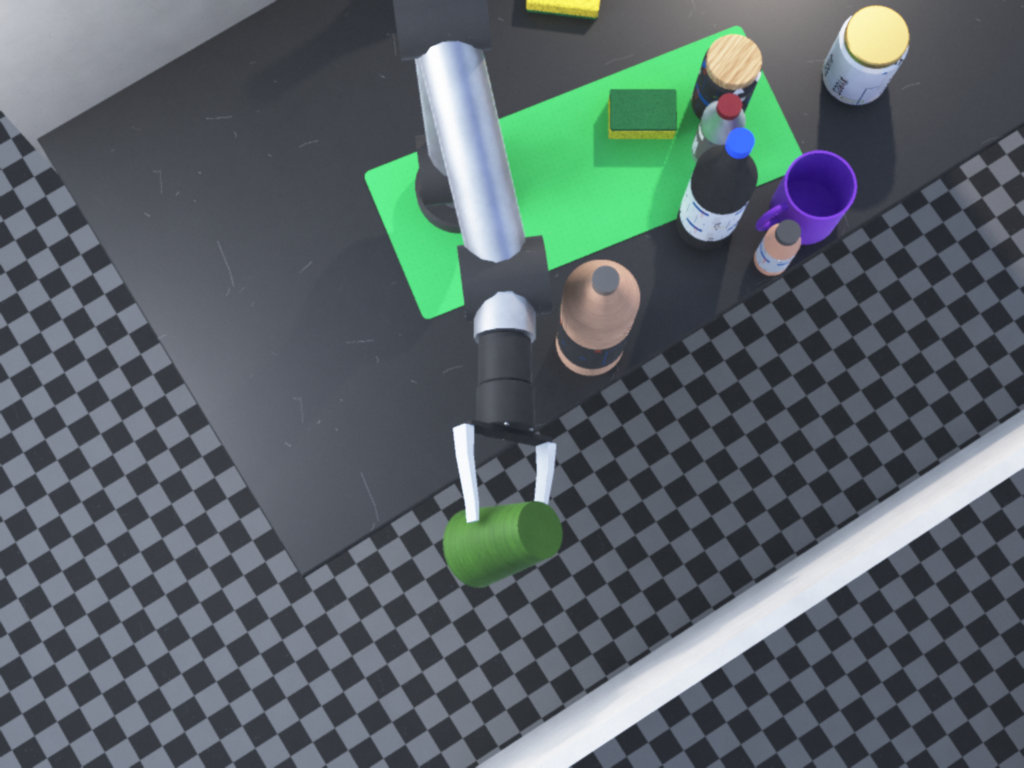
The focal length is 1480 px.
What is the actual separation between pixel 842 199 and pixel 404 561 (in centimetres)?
112.7

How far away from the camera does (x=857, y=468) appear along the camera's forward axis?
2.696 meters

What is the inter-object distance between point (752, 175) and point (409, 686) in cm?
126.8

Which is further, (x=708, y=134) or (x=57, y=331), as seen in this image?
(x=57, y=331)

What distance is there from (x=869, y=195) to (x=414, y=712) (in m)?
1.241

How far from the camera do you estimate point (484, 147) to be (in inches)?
61.70

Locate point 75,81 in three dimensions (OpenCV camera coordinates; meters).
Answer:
(-0.557, -0.386, 1.885)

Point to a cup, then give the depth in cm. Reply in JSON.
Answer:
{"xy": [500, 541], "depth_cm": 150.8}

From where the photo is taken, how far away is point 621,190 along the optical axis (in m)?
1.945

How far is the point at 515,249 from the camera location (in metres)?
1.607

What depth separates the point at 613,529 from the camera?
8.769ft

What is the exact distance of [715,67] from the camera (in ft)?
5.999

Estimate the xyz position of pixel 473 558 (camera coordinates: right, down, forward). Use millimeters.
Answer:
(-40, 182, 1537)

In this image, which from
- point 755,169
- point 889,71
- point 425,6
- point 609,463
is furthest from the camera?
point 609,463

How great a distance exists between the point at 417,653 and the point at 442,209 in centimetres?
101.5

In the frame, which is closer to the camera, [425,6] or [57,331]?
[425,6]

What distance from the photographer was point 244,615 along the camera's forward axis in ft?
8.664

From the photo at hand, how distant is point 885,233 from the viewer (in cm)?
278.2
